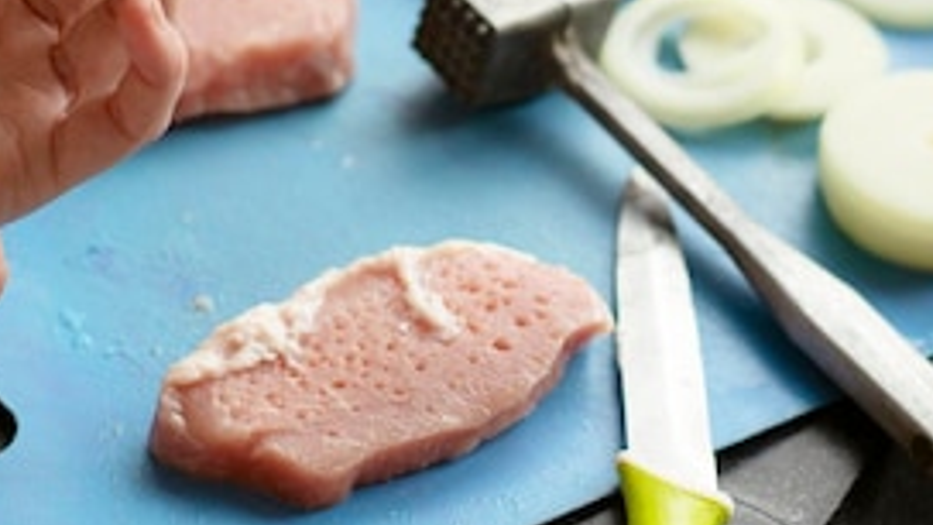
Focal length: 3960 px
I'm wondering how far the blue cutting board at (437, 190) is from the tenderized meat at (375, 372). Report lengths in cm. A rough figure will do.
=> Estimated: 10 cm.
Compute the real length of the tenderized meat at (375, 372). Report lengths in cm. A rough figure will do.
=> Roughly 12 cm.
